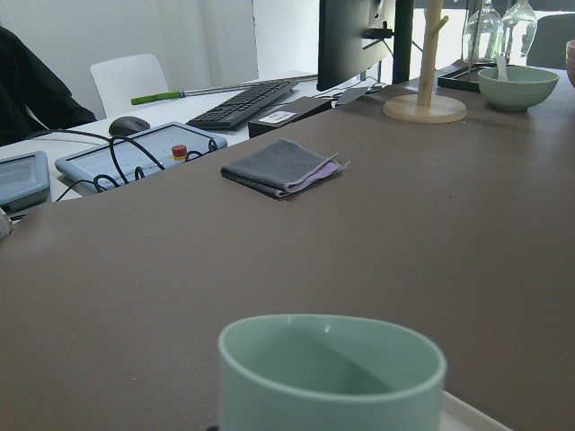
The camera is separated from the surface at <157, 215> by 19.2 inches.
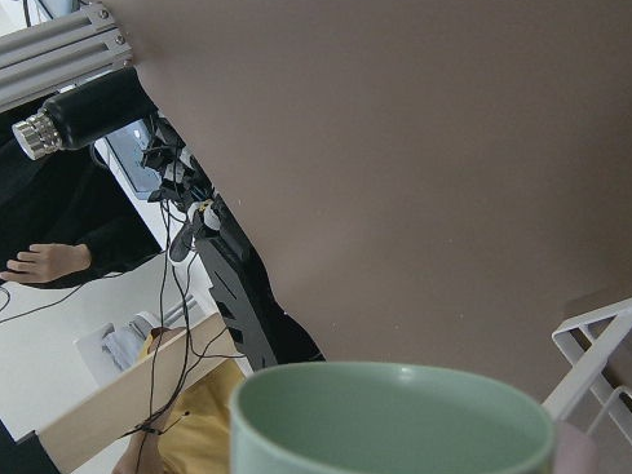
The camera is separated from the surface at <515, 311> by 16.3 inches.
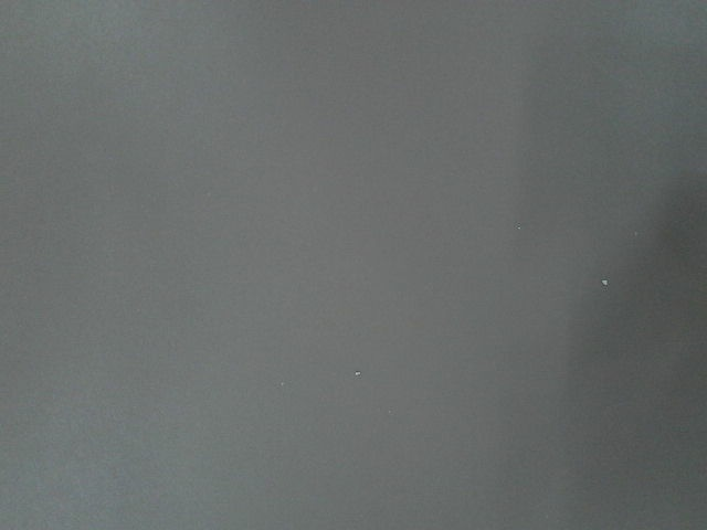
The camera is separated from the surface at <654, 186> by 13.7 inches.
